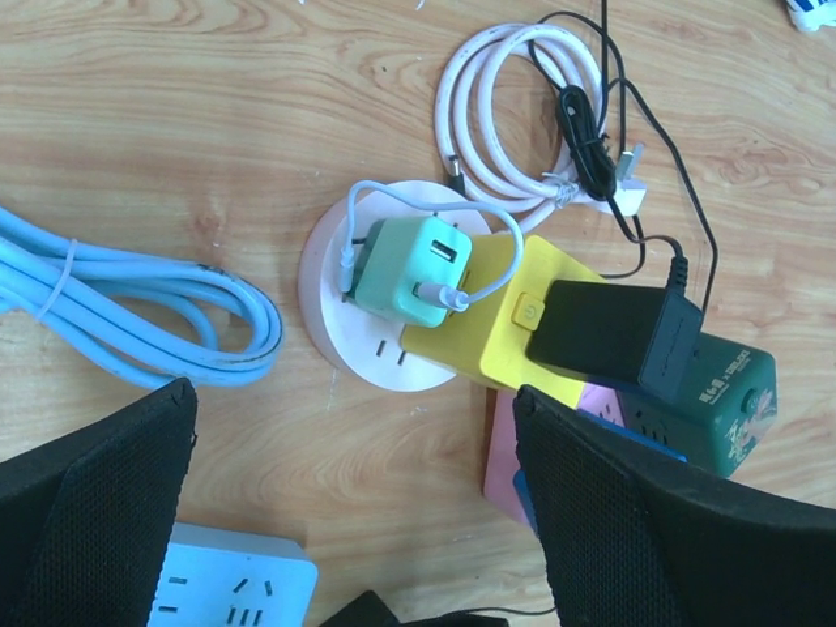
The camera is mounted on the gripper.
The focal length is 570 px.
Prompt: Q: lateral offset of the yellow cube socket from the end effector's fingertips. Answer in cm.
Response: Right by 4.9 centimetres.

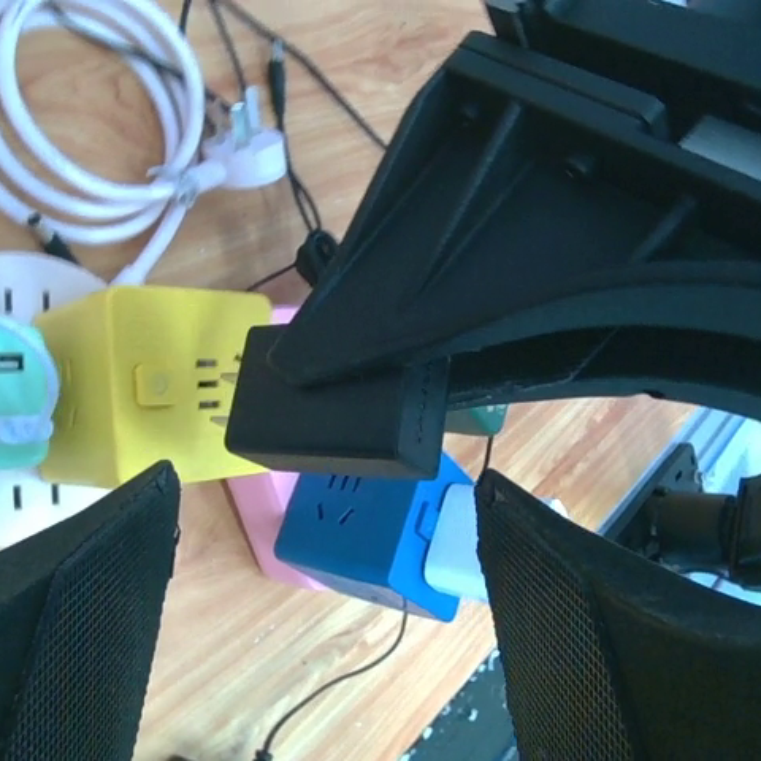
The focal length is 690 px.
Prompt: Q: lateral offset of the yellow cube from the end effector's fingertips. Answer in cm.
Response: Left by 5.3 centimetres.

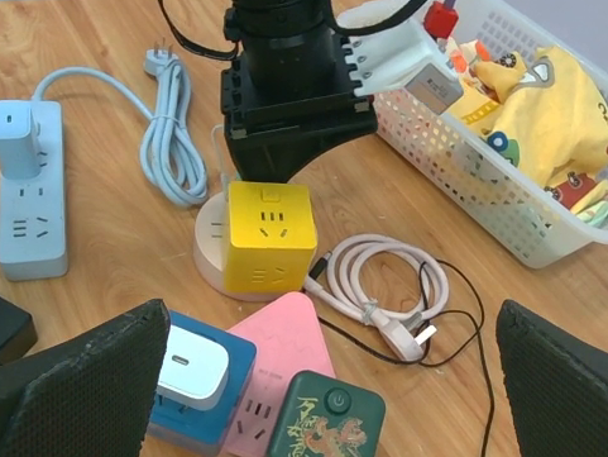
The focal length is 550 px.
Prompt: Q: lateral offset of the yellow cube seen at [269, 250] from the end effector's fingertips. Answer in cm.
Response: Left by 5.1 centimetres.

